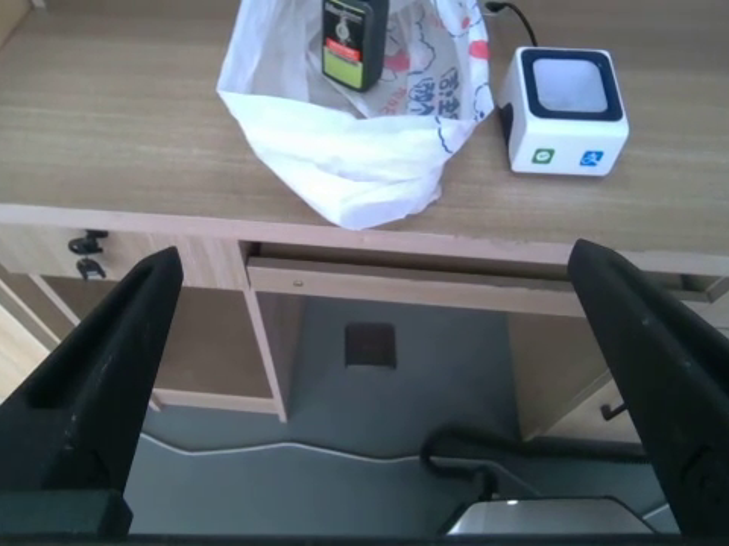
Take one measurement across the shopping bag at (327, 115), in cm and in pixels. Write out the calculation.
Actual size ~ 20.9 cm
Opposite edges: (233, 115), (486, 115)
Apparent size = 486 - 233 = 253 px
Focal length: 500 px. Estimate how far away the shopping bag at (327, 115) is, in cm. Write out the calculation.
Depth = focal length * actual size / apparent size = 500 * 20.9 / 253 = 41.3 cm
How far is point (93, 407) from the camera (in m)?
0.083
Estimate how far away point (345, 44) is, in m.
0.487
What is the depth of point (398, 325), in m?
1.137
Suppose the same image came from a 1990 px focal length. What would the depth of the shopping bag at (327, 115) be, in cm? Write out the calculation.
Depth = focal length * actual size / apparent size = 1990 * 20.9 / 253 = 164.4 cm
